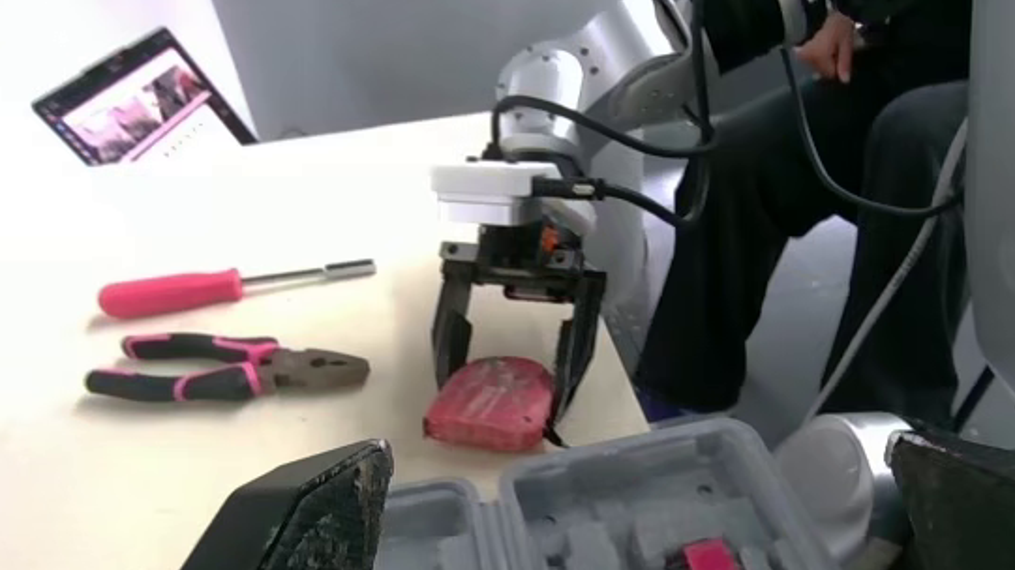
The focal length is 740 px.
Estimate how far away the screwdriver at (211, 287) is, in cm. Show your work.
Real size ≈ 17.7 cm
Edges: (100, 303), (373, 266)
Size in the image = √((373 − 100)² + (303 − 266)²) = 275 px
Depth = focal length × real size / size in the image = 740 × 17.7 / 275 = 47.6 cm
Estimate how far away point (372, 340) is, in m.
0.44
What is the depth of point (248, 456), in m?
0.38
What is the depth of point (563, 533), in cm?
30.0
